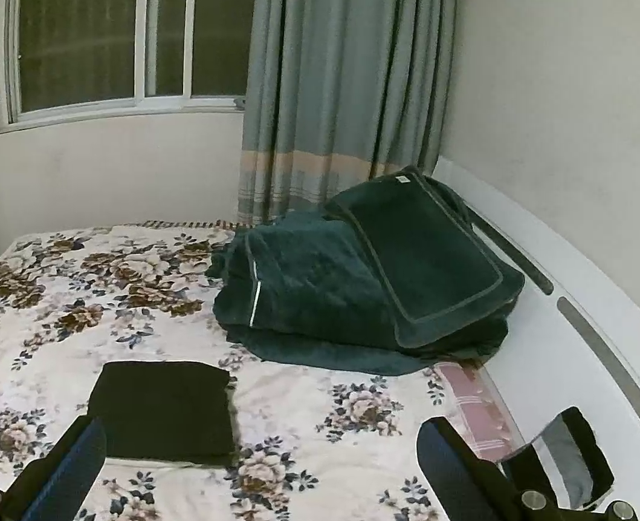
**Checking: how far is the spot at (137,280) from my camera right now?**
1228 millimeters

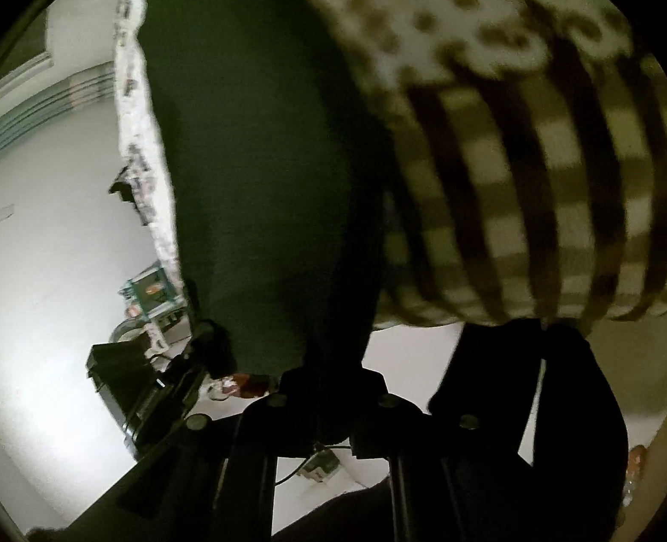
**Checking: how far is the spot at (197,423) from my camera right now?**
64 millimeters

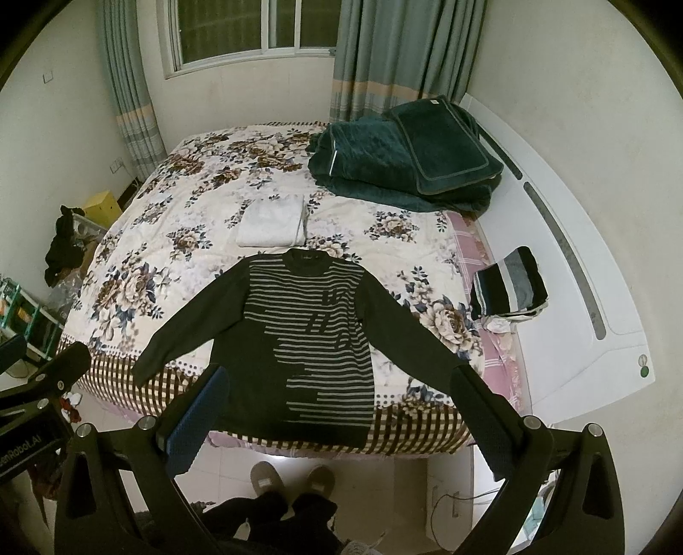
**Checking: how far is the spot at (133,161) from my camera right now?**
1577 millimeters

